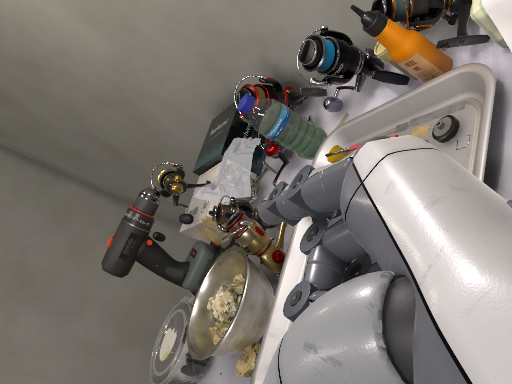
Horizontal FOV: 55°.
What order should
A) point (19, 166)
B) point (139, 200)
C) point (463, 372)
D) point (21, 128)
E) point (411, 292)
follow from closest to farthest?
point (463, 372) → point (411, 292) → point (139, 200) → point (21, 128) → point (19, 166)

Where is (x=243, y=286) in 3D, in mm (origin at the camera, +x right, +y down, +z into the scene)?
(-18, 135, 698)

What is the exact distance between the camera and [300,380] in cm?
10.3

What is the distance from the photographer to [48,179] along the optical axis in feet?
6.30

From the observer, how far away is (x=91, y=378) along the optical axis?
73.02 inches

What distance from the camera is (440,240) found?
3.70 inches

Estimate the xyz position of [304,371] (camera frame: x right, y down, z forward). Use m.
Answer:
(0.010, 0.037, 0.102)

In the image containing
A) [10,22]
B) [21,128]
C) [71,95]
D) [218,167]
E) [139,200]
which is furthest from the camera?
[21,128]

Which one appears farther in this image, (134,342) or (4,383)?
(134,342)

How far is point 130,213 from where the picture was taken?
87.4 cm

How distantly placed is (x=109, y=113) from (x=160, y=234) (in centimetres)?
56.5

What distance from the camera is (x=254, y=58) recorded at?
0.93 m

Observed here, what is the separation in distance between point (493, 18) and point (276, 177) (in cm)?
43.9

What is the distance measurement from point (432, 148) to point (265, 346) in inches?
23.08

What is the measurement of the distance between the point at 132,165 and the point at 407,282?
1617 mm

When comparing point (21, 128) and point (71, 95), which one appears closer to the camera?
point (71, 95)

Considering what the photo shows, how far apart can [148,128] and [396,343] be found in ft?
4.32

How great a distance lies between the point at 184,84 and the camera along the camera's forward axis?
1.09 m

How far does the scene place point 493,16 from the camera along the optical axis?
508 millimetres

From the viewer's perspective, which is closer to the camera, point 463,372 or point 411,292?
point 463,372

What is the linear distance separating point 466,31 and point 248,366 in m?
0.53

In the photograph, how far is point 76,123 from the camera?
4.809ft

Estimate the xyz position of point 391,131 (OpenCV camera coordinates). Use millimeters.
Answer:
(188, -84, 677)
